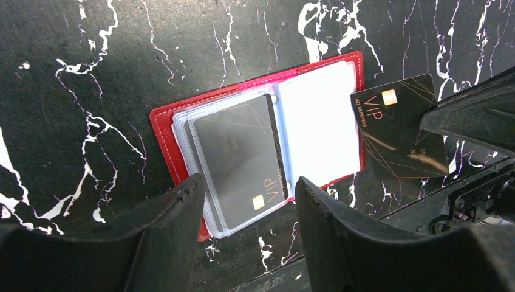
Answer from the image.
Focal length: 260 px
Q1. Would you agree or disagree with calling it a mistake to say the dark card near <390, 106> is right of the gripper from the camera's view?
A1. disagree

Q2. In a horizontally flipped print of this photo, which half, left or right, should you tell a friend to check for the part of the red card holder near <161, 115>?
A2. right

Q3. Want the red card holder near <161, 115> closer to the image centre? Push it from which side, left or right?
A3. left

